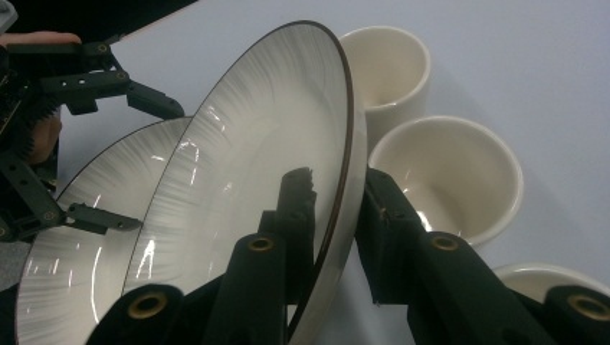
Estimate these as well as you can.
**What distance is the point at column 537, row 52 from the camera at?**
22.6 cm.

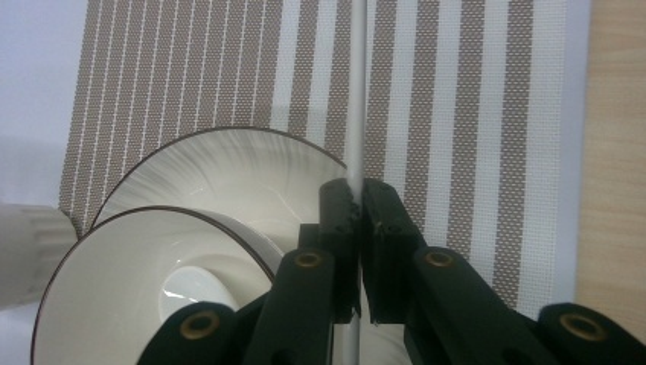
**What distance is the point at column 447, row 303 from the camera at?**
5.7 cm.

